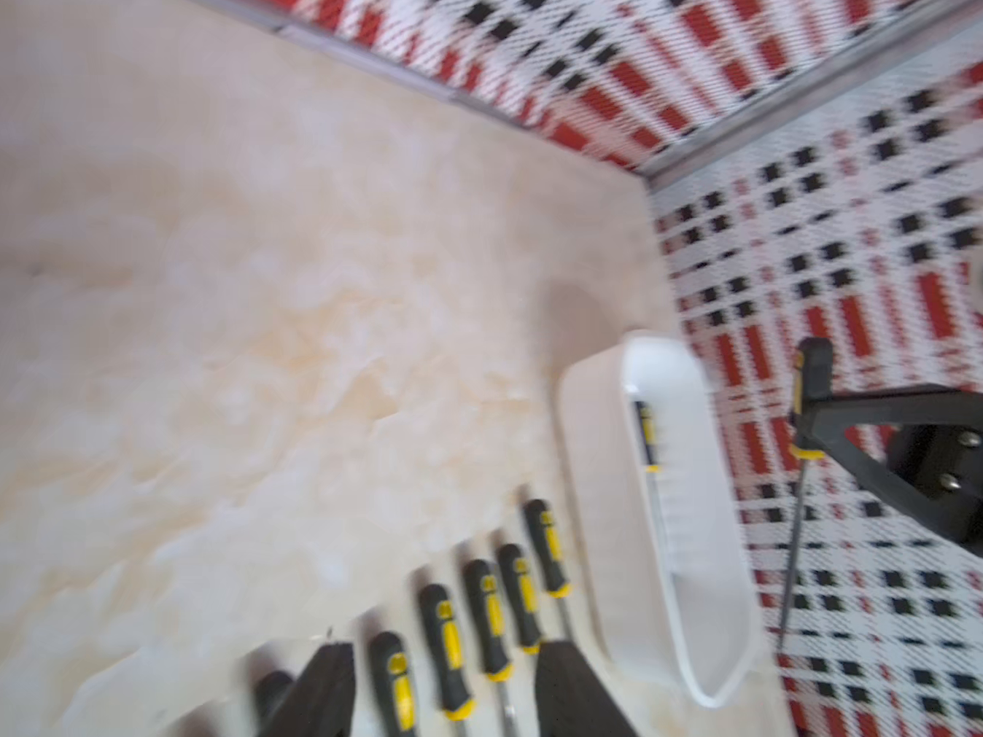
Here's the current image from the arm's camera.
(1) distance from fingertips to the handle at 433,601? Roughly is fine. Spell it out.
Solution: One hundred sixty-two millimetres
